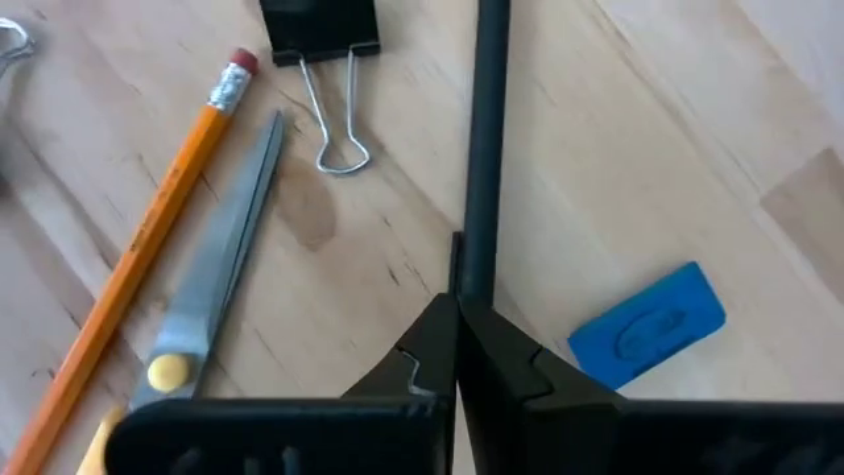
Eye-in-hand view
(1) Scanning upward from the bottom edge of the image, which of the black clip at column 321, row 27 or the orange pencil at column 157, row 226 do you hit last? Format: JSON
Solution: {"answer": "the black clip"}
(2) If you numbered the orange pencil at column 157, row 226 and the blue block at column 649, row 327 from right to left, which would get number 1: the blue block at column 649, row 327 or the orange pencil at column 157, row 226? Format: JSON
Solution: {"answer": "the blue block"}
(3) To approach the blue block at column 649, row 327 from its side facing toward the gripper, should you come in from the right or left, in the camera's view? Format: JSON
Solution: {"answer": "left"}
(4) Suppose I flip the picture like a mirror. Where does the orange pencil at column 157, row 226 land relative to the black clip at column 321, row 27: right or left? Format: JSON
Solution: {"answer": "right"}
